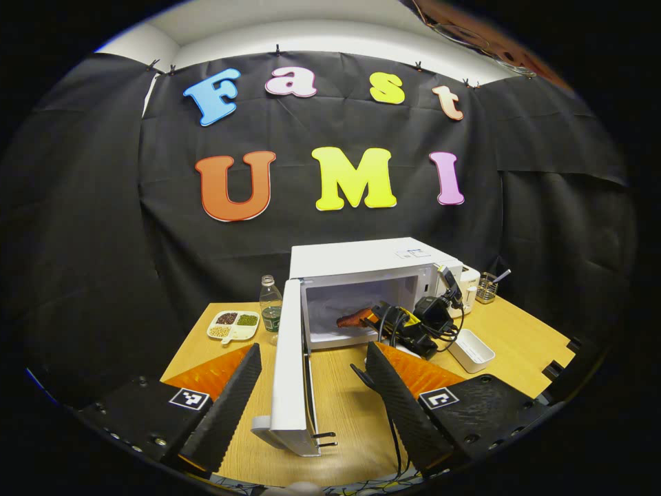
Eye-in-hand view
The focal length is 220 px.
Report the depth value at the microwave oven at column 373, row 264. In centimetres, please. 46.6
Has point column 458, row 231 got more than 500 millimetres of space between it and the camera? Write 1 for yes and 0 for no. 1
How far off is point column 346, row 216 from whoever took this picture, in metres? 0.851
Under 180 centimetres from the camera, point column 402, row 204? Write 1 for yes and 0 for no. 1
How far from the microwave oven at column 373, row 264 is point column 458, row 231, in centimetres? 73.3
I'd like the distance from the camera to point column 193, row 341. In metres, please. 0.486
